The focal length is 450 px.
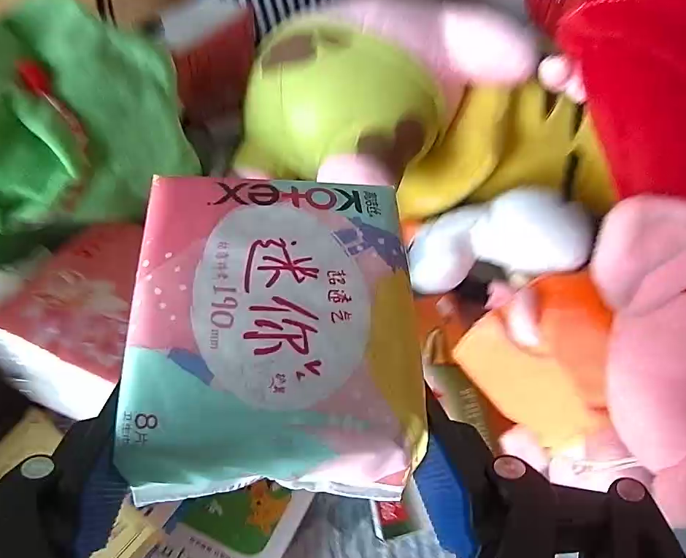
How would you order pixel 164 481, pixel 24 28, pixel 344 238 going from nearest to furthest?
1. pixel 164 481
2. pixel 344 238
3. pixel 24 28

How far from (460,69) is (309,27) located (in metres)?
0.096

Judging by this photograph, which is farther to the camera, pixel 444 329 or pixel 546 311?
pixel 444 329

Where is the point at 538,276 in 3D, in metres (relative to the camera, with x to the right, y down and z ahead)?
(0.125, -0.001, 0.266)

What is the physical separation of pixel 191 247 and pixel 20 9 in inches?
8.96

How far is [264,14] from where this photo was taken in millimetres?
350

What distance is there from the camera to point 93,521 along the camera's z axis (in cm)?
6.7

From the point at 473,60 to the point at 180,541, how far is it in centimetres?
32.9

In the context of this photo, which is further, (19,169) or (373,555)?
(373,555)

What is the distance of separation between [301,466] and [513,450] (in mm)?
213

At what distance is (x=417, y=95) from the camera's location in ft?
0.782

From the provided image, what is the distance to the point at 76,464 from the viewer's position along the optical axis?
0.071 metres

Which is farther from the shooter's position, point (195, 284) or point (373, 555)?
point (373, 555)

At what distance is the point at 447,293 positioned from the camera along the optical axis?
29.8 cm

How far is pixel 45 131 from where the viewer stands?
0.624 ft

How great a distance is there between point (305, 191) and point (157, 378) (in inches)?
2.45

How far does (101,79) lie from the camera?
0.667 ft

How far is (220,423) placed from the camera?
0.089m

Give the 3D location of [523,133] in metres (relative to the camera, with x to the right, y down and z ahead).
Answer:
(0.131, -0.100, 0.290)

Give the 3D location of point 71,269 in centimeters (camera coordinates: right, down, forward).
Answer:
(-14.2, -0.4, 20.6)

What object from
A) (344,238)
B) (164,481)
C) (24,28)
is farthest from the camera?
(24,28)

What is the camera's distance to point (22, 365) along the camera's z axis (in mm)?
177

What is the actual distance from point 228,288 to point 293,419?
34 millimetres
